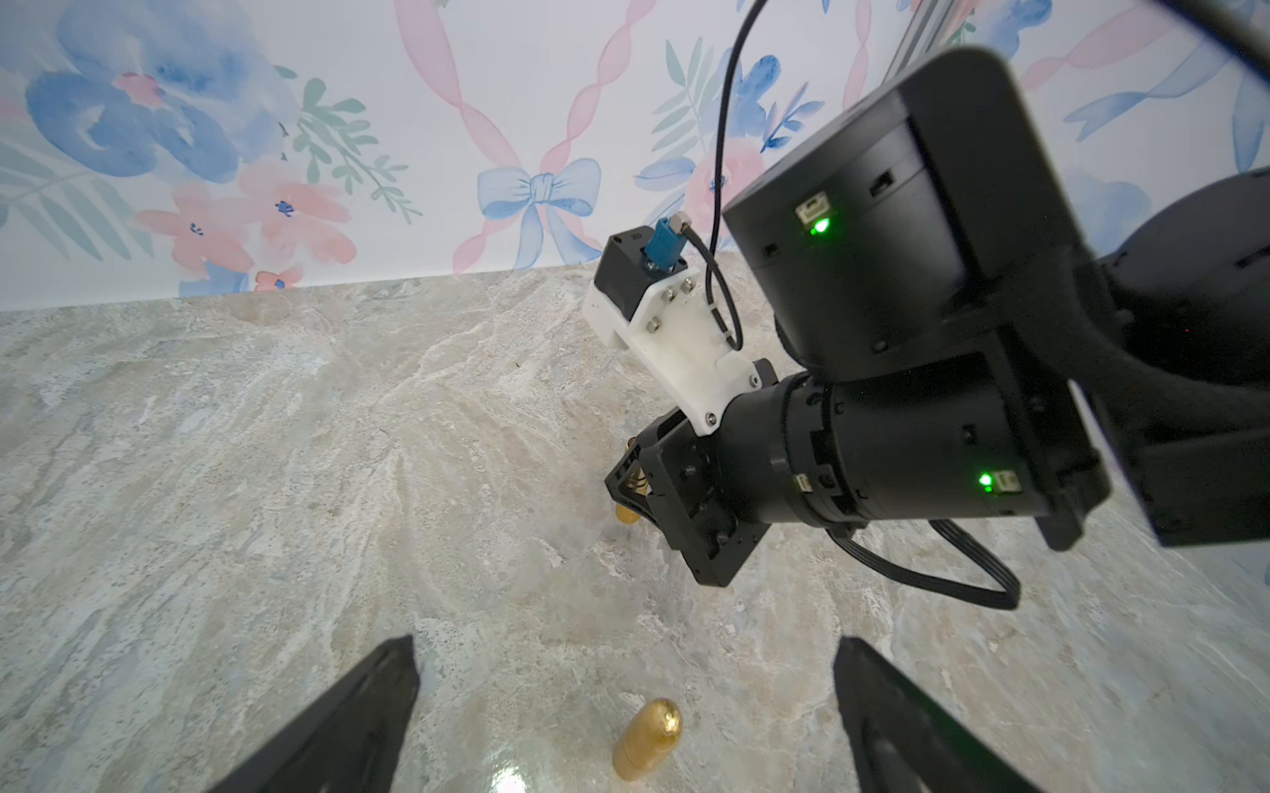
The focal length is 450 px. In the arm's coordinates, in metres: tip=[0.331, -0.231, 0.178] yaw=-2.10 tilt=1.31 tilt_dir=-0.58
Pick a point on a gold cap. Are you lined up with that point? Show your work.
Gold cap: pixel (650, 739)
Going straight down, the gripper lands: below the image
Offset right in the image ≈ 0.031 m
Offset up in the image ≈ 0.011 m
Image right, in the arm's axes = (cos(yaw), sin(yaw)) = (cos(-2.10), sin(-2.10)) = (-0.505, -0.863)
Image up, in the arm's axes = (-sin(yaw), cos(yaw)) = (0.863, -0.505)
Move = offset right · image right + offset up · image up = 0.031 · (-0.505, -0.863) + 0.011 · (0.863, -0.505) = (-0.006, -0.032) m
Goal = tip + move = (0.331, -0.231) + (-0.006, -0.032) = (0.325, -0.263) m
Distance to move = √((-0.006)² + (-0.032)²) = 0.033 m
Lined up (within 0.02 m)? 0.033 ≥ 0.02, so no
